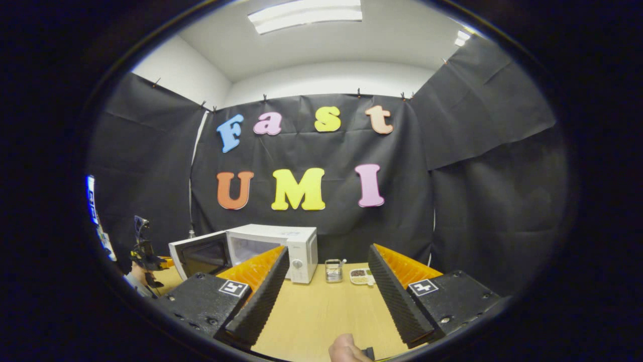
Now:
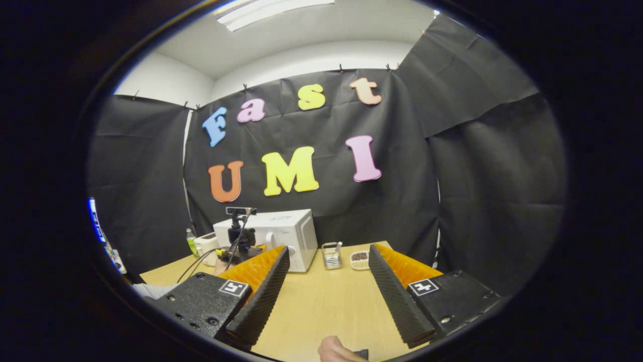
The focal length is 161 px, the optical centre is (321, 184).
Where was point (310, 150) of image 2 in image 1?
[321, 171]
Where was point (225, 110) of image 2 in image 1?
[242, 118]
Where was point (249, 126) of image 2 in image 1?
[264, 139]
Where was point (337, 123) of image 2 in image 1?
[349, 149]
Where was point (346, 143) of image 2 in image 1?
[355, 169]
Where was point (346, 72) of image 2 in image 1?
[363, 97]
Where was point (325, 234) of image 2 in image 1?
[326, 251]
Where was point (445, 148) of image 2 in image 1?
[445, 181]
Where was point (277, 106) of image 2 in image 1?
[294, 123]
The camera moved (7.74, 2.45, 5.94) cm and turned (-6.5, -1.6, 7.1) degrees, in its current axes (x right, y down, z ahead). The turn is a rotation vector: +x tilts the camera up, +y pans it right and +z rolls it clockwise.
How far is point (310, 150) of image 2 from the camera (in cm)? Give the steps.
Match in image 1: (321, 171)
Lens distortion: small
Corrected for the turn = (321, 171) rotated by (6.5, 1.6, -7.1) degrees = (323, 152)
Disparity in x = 323 - 310 = 13 px
Pixels from centre = 323 - 321 = 2 px
Depth = (focal length * move right - pixels from centre * move ahead) / disparity = (161 * 7.74 - 2 * 5.94) / 13 = (1246.14 - 11.88) / 13 = 1234.26 / 13 = 94.9 cm
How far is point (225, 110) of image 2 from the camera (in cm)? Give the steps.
Match in image 1: (242, 118)
Lens distortion: too large to triangulate
Estimated depth ~ 101.2 cm
